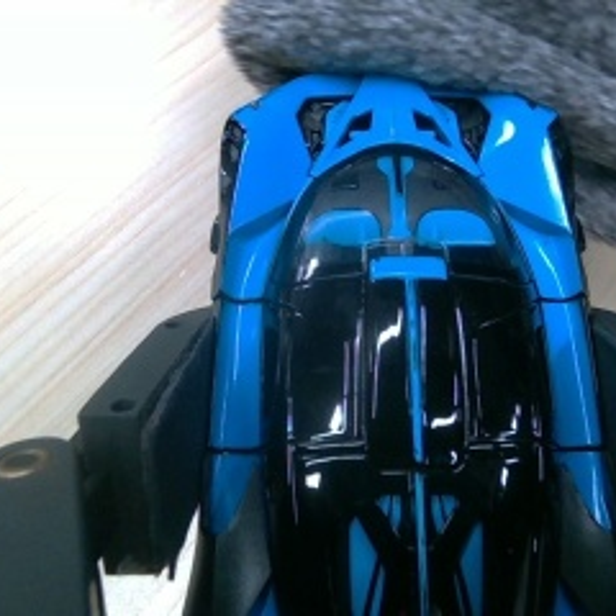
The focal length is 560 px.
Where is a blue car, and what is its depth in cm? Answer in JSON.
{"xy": [409, 496], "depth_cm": 6.5}
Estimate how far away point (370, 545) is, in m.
0.065
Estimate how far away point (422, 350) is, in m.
0.070
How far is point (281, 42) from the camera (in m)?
0.102
